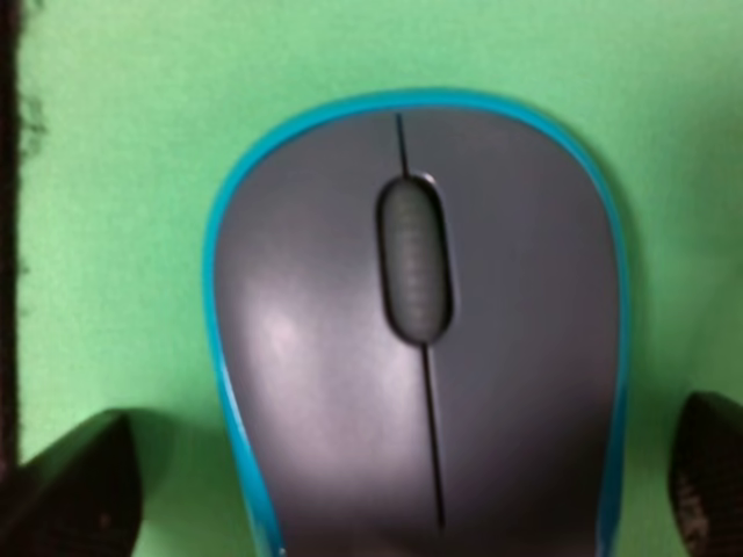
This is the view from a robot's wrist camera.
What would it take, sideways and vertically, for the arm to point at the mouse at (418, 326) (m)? Go 0.001 metres to the right and 0.039 metres up.
